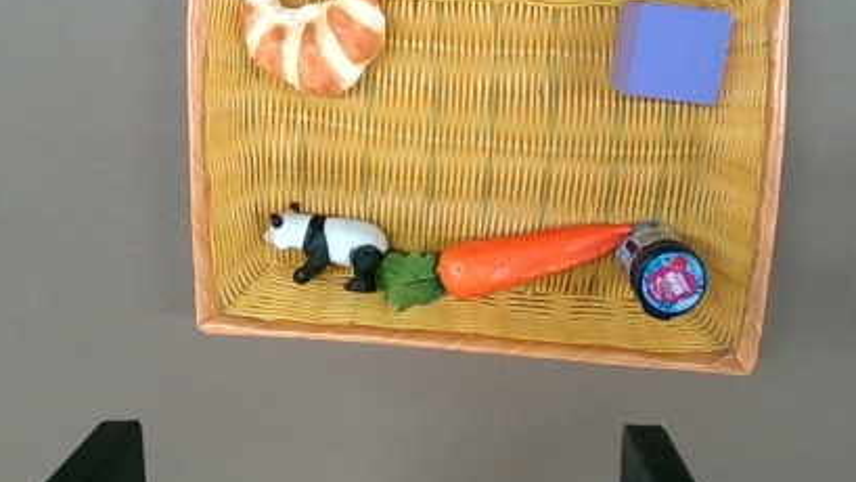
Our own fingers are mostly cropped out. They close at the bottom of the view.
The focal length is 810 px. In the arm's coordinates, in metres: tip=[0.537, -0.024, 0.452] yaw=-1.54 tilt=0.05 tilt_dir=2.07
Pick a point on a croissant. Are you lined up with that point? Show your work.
Croissant: pixel (317, 47)
Going straight down, the gripper lands at: (447, 182)
Error right in the image ≈ -0.086 m
Error up in the image ≈ 0.101 m
Image right, in the arm's axes = (cos(yaw), sin(yaw)) = (cos(-1.54), sin(-1.54)) = (0.031, -1.000)
Image up, in the arm's axes = (-sin(yaw), cos(yaw)) = (1.000, 0.031)
Move = error right × image right + error up × image up = -0.086 × (0.031, -1.000) + 0.101 × (1.000, 0.031) = (0.098, 0.089) m
Goal = tip + move = (0.537, -0.024) + (0.098, 0.089) = (0.635, 0.065) m
Length of the move = √(0.098² + 0.089²) = 0.132 m
Lined up (within 0.02 m)? 0.132 ≥ 0.02, so no
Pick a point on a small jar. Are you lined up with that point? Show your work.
Small jar: pixel (666, 273)
Going straight down, the gripper lands at: (447, 182)
Error right in the image ≈ 0.144 m
Error up in the image ≈ -0.050 m
Image right, in the arm's axes = (cos(yaw), sin(yaw)) = (cos(-1.54), sin(-1.54)) = (0.031, -1.000)
Image up, in the arm's axes = (-sin(yaw), cos(yaw)) = (1.000, 0.031)
Move = error right × image right + error up × image up = 0.144 × (0.031, -1.000) + (-0.050) × (1.000, 0.031) = (-0.046, -0.146) m
Goal = tip + move = (0.537, -0.024) + (-0.046, -0.146) = (0.491, -0.170) m
Length of the move = √((-0.046)² + (-0.146)²) = 0.153 m
Lined up (within 0.02 m)? 0.153 ≥ 0.02, so no
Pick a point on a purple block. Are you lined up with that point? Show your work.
Purple block: pixel (670, 51)
Going straight down, the gripper lands at: (447, 182)
Error right in the image ≈ 0.150 m
Error up in the image ≈ 0.092 m
Image right, in the arm's axes = (cos(yaw), sin(yaw)) = (cos(-1.54), sin(-1.54)) = (0.031, -1.000)
Image up, in the arm's axes = (-sin(yaw), cos(yaw)) = (1.000, 0.031)
Move = error right × image right + error up × image up = 0.150 × (0.031, -1.000) + 0.092 × (1.000, 0.031) = (0.097, -0.147) m
Goal = tip + move = (0.537, -0.024) + (0.097, -0.147) = (0.634, -0.171) m
Length of the move = √(0.097² + (-0.147)²) = 0.176 m
Lined up (within 0.02 m)? 0.176 ≥ 0.02, so no
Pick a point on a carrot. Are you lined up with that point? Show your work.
Carrot: pixel (480, 267)
Going straight down, the gripper lands at: (447, 182)
Error right in the image ≈ 0.023 m
Error up in the image ≈ -0.059 m
Image right, in the arm's axes = (cos(yaw), sin(yaw)) = (cos(-1.54), sin(-1.54)) = (0.031, -1.000)
Image up, in the arm's axes = (-sin(yaw), cos(yaw)) = (1.000, 0.031)
Move = error right × image right + error up × image up = 0.023 × (0.031, -1.000) + (-0.059) × (1.000, 0.031) = (-0.058, -0.025) m
Goal = tip + move = (0.537, -0.024) + (-0.058, -0.025) = (0.479, -0.049) m
Length of the move = √((-0.058)² + (-0.025)²) = 0.063 m
Lined up (within 0.02 m)? 0.063 ≥ 0.02, so no
